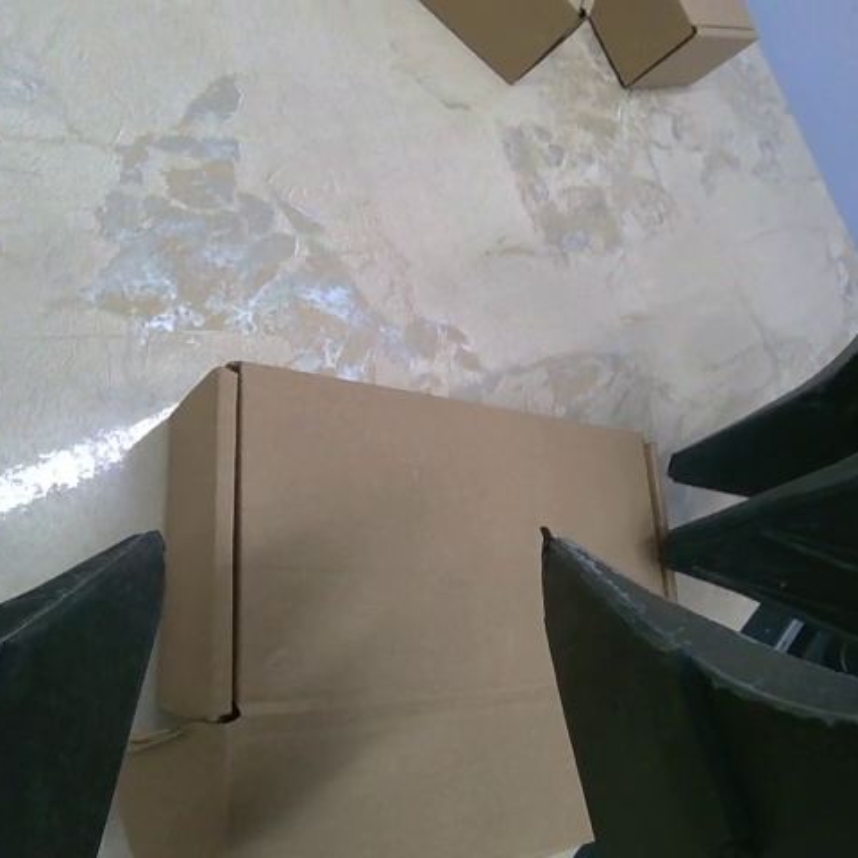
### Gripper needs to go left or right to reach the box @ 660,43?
Right.

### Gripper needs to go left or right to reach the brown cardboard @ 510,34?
Right.

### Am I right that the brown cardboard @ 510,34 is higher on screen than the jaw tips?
Yes.

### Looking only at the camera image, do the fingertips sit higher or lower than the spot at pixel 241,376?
Lower.

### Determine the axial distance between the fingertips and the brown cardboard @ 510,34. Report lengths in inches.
~12.2 inches.

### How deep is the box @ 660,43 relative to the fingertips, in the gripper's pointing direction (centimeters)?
~37.2 centimeters.

